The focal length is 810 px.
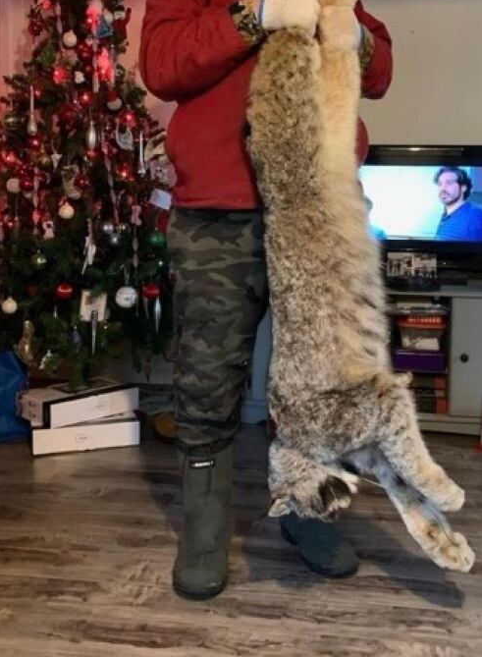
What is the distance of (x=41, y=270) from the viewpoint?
3.25m

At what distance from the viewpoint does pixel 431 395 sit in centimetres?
335

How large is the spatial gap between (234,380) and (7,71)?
8.49 feet

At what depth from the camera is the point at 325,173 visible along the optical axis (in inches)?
65.6

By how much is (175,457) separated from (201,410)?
3.61 ft

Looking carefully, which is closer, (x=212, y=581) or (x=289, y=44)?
(x=289, y=44)

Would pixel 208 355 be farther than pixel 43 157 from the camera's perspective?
No

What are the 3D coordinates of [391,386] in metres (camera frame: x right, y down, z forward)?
(0.31, 0.12, 1.66)

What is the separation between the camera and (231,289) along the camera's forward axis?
184 centimetres

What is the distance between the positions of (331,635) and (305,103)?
1.14 metres

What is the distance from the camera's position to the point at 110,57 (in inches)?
130

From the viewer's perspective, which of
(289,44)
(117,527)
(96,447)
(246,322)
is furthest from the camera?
(96,447)

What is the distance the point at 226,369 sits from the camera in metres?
1.89

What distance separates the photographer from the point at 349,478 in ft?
5.66

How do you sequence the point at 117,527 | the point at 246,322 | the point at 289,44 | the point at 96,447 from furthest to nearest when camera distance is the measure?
1. the point at 96,447
2. the point at 117,527
3. the point at 246,322
4. the point at 289,44

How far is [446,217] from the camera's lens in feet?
11.5

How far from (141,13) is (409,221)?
1.60m

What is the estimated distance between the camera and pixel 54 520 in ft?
7.90

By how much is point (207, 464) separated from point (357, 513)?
711 mm

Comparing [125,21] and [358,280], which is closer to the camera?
[358,280]

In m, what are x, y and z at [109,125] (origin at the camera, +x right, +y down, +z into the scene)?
(-0.54, -0.84, 3.29)

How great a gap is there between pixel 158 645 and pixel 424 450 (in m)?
0.70

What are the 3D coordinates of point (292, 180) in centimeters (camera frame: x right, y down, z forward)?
(11, -31, 165)
